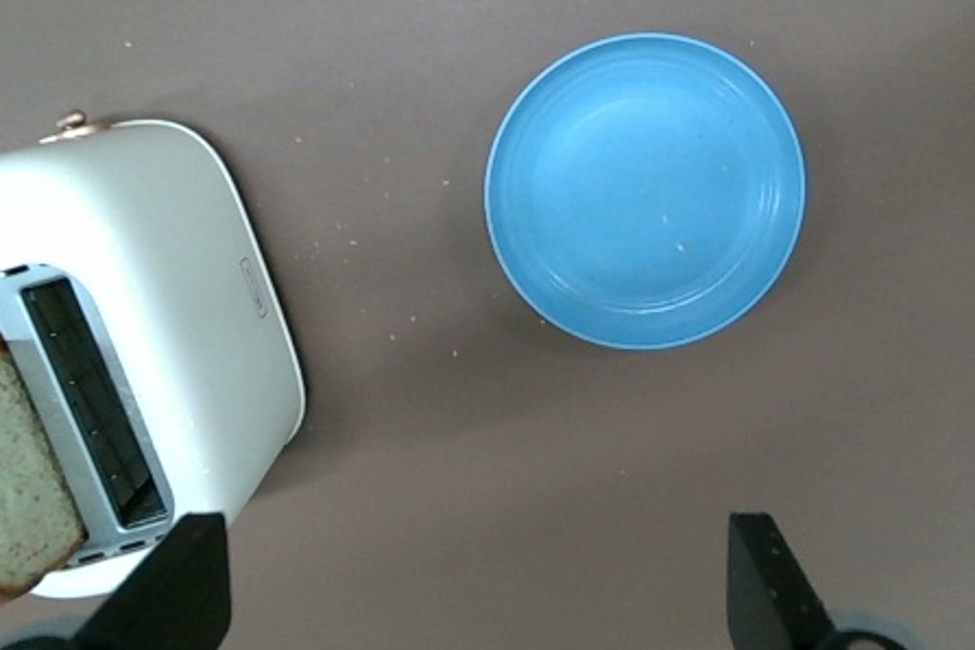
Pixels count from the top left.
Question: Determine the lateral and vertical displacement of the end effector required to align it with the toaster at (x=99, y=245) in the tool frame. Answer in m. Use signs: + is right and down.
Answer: [-0.191, -0.026]

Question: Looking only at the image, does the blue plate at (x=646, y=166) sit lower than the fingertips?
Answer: No.

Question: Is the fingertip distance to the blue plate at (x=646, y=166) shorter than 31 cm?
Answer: No.

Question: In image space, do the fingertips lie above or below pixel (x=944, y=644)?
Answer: Above.

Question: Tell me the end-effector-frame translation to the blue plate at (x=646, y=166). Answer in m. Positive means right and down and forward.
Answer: [0.081, -0.056, 0.381]

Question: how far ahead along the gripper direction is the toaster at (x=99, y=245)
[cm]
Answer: 22.6

